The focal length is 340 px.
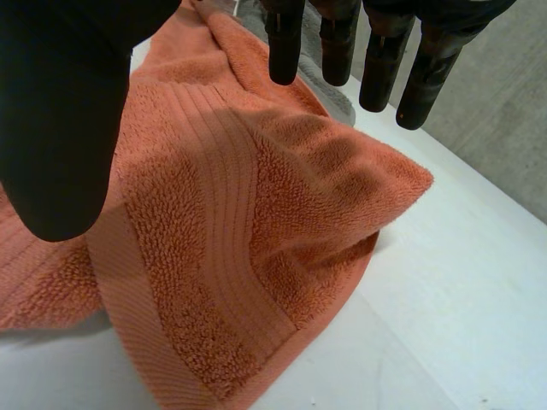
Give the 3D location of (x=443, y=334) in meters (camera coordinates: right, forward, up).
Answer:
(0.111, 0.215, -0.085)

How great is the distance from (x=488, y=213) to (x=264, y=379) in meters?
0.433

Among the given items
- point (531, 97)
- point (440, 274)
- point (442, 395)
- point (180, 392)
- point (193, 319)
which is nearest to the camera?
point (180, 392)

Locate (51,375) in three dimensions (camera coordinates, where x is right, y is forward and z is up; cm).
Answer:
(-7.4, 11.3, -5.9)

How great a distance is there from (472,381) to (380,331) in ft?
0.207

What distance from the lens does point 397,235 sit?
0.932 ft

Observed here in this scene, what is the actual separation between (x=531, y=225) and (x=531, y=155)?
0.141 metres

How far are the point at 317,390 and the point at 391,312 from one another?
83 mm

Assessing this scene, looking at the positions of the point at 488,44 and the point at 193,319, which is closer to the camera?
the point at 193,319

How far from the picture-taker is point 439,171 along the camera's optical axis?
1.624ft

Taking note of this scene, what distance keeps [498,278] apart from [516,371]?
4.40 inches

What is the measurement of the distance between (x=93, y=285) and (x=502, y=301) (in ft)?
1.013

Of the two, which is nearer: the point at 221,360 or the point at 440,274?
the point at 221,360

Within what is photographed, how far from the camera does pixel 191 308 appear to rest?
146 mm

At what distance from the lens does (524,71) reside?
1.851 ft

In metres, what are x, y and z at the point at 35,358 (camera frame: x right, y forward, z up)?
(-0.081, 0.115, -0.054)

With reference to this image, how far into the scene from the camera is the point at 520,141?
0.580m

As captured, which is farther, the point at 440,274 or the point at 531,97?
the point at 531,97

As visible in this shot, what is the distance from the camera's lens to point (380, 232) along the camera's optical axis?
27.5cm

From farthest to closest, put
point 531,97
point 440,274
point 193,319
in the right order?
1. point 531,97
2. point 440,274
3. point 193,319

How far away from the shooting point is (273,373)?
142mm

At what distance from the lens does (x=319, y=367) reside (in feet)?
0.510

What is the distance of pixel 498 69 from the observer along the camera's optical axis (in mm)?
588
